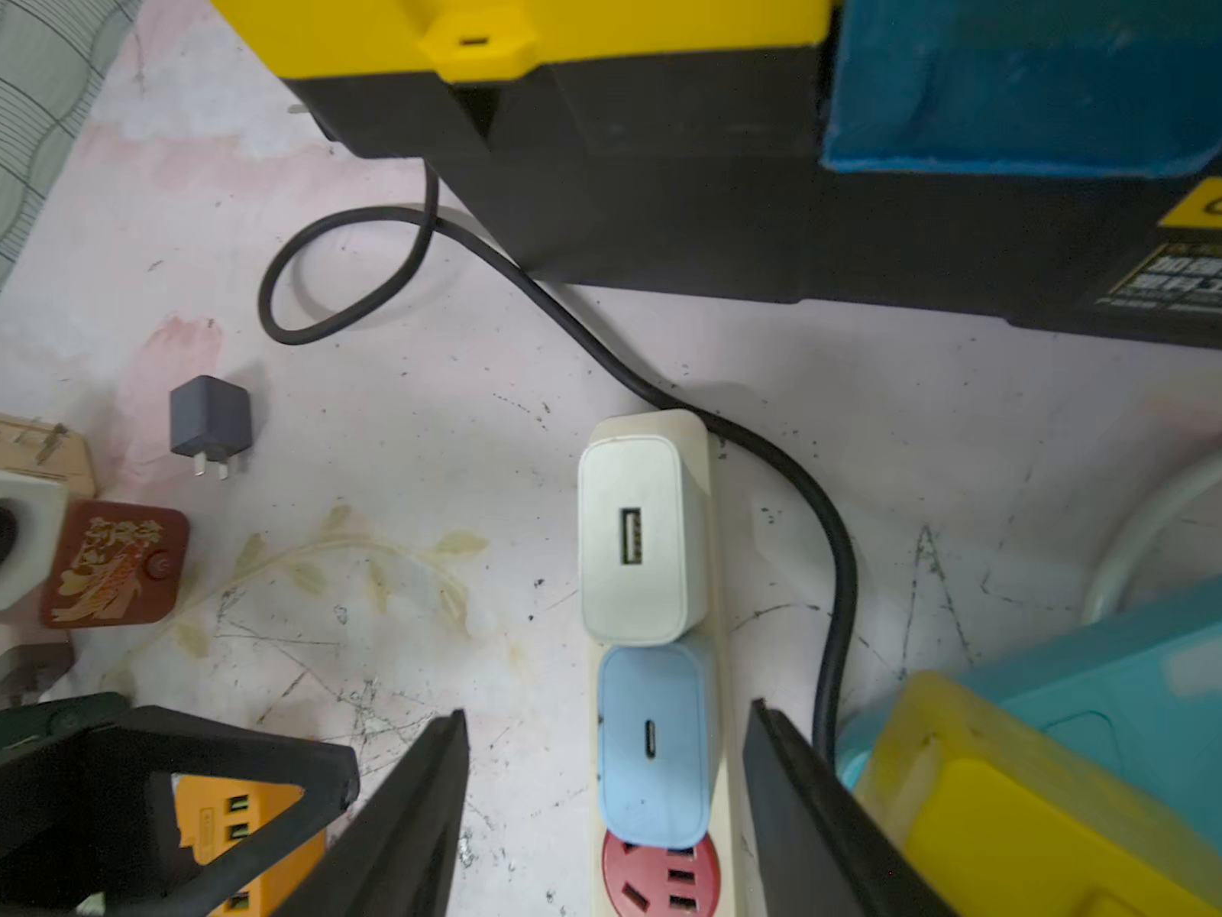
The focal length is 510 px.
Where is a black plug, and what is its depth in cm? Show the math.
Position in the image: (207, 403)
Opposite edges: (209, 376), (212, 460)
Apparent size = sqrt((212 - 209)**2 + (460 - 376)**2) = 84 px
Actual size ~ 4.3 cm
Distance = focal length * actual size / apparent size = 510 * 4.3 / 84 = 26.1 cm
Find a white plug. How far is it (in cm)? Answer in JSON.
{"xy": [640, 498], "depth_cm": 12.4}
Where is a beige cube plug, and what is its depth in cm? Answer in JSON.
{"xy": [19, 450], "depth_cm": 29.7}
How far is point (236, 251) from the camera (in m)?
0.333
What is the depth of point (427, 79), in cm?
12.2
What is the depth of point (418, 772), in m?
0.078
